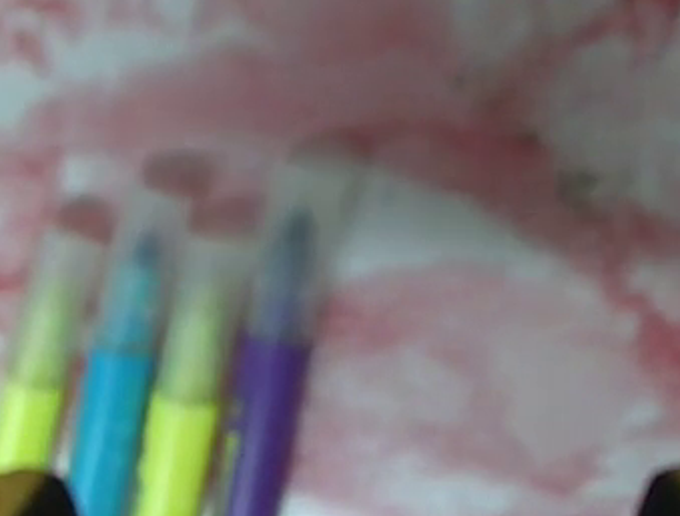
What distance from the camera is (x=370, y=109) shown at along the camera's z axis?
0.175 meters

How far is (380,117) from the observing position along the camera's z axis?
0.175m

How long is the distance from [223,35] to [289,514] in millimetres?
110

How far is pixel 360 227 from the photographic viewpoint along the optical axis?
0.586ft

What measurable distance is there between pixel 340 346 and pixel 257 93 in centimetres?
5.7

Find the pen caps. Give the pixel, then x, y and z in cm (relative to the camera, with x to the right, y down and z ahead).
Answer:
(297, 201), at (-0.9, -1.2, 17.9)

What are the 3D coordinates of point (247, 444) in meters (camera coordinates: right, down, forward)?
(-0.020, 0.041, 0.179)

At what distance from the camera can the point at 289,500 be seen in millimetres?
189

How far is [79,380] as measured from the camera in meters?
0.187

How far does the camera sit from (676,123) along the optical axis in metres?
0.168

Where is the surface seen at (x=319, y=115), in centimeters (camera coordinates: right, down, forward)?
(-0.4, -3.0, 17.6)

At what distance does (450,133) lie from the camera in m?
0.174

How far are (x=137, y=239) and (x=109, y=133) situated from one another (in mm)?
24

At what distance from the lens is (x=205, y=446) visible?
0.588 ft

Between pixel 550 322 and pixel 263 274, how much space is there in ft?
0.206
